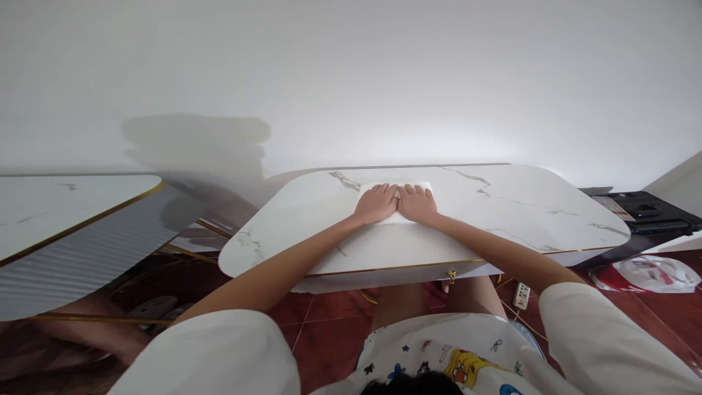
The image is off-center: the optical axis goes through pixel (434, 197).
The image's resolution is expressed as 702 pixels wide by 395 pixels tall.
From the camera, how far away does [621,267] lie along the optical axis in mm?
1041

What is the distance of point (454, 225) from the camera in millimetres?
322

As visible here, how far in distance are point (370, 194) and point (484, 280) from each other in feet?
1.557

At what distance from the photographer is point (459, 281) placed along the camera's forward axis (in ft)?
1.748

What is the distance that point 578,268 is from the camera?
1276 millimetres

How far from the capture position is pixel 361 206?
1.221 feet

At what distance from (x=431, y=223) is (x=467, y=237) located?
0.243 feet

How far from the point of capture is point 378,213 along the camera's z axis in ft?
1.157

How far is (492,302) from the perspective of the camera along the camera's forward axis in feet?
1.582

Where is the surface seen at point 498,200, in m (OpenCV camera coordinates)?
(0.171, 0.011, 0.465)

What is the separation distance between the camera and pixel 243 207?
2.605 feet

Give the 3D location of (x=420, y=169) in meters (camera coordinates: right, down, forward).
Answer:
(-0.045, -0.124, 0.581)

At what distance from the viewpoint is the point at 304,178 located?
1.697 ft

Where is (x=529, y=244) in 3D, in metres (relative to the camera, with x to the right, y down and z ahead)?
(0.190, 0.123, 0.348)
